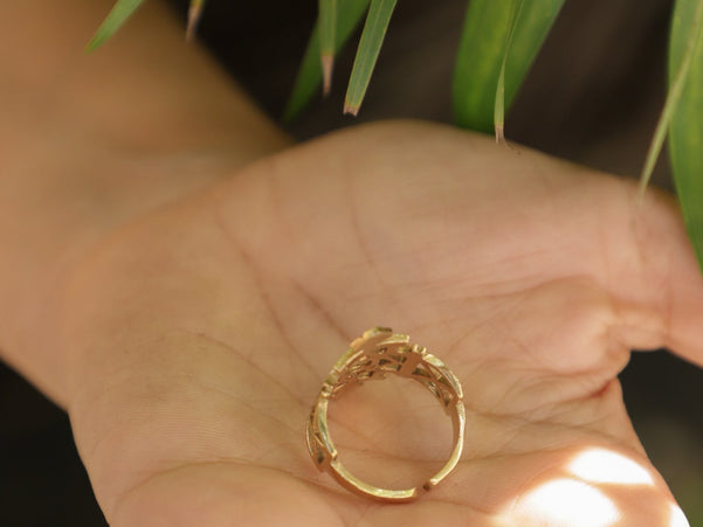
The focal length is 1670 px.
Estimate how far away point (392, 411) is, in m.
0.215
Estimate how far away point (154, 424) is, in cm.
19.2
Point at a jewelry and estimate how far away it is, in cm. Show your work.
Pixel: (379, 365)
Edges: (347, 489), (409, 340)
Apparent span = √((409 − 347)² + (489 − 340)²) = 161 px
True span ≈ 2.0 cm
Depth = focal length × true span ÷ apparent span = 1670 × 2.0 ÷ 161 = 20.7 cm
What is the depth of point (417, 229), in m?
0.213
